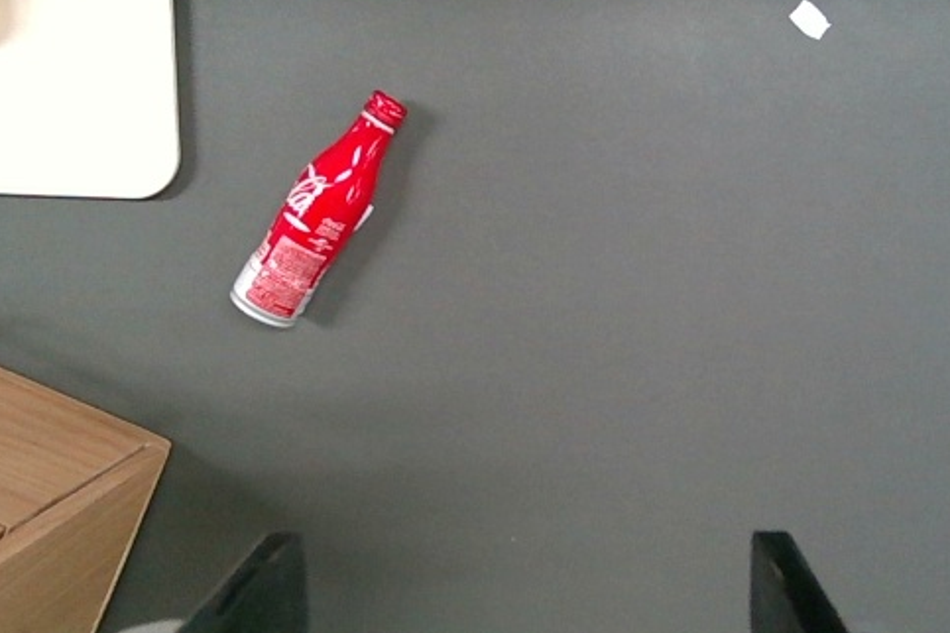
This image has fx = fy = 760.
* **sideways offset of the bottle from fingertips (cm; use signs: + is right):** -15.9
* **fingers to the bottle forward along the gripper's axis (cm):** 38.4
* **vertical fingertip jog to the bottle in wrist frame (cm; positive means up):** +6.0
